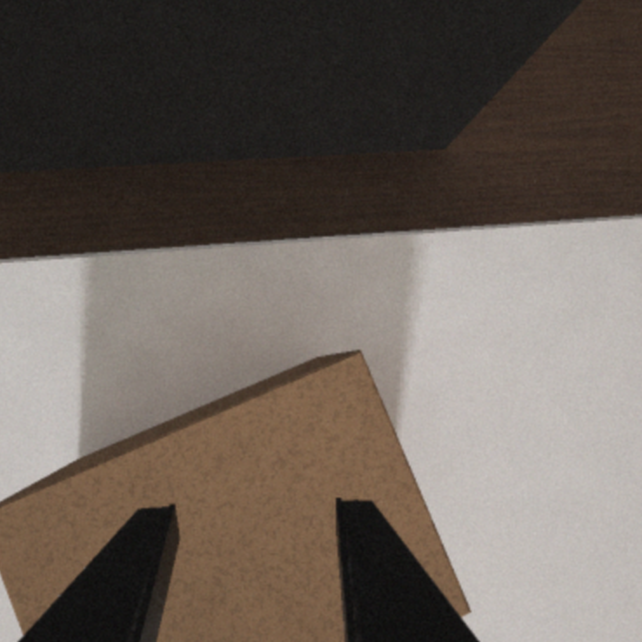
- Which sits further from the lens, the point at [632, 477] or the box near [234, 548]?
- the point at [632, 477]
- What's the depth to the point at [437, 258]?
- 271 mm
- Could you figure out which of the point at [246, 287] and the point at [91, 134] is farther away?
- the point at [91, 134]
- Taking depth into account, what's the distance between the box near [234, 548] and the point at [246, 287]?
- 125 mm
